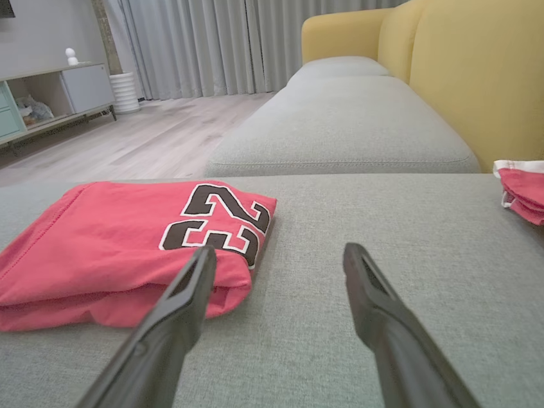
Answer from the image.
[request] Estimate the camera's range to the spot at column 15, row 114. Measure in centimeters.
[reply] About 200.8 centimeters from the camera.
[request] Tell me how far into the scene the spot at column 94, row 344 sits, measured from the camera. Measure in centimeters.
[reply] Somewhere near 20.2 centimeters.
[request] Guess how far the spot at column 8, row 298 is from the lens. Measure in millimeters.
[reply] Estimated at 213 millimeters.
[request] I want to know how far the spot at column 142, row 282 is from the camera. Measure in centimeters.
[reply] 19.6 centimeters.
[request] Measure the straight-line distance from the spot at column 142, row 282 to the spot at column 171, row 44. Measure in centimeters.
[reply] approx 398.8 centimeters
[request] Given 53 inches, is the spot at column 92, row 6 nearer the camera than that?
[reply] No.
